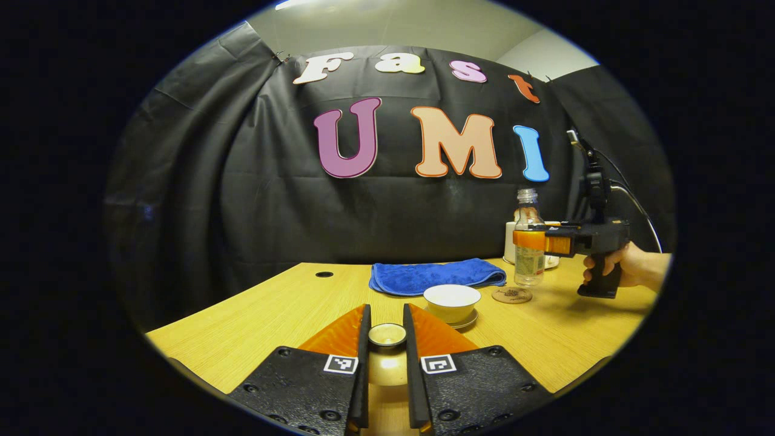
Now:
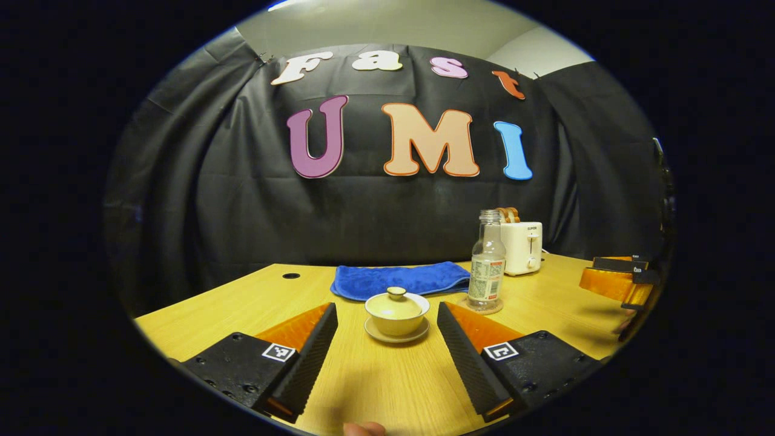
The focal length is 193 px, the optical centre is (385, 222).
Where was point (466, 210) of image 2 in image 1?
[490, 210]
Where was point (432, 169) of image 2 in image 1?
[460, 171]
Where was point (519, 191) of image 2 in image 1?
[537, 192]
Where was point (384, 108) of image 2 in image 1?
[413, 111]
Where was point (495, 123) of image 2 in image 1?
[514, 127]
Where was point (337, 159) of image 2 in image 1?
[371, 160]
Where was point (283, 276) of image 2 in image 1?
[316, 275]
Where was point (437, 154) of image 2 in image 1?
[464, 157]
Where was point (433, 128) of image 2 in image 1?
[459, 132]
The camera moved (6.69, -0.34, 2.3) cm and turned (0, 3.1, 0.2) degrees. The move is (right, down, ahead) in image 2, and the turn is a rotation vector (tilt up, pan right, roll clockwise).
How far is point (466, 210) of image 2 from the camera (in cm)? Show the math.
Same point in image 1: (490, 210)
Lens distortion: too large to triangulate
Depth ~ 61.5 cm
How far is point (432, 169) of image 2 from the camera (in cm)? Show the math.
Same point in image 1: (460, 171)
Lens distortion: too large to triangulate
Depth ~ 59.5 cm
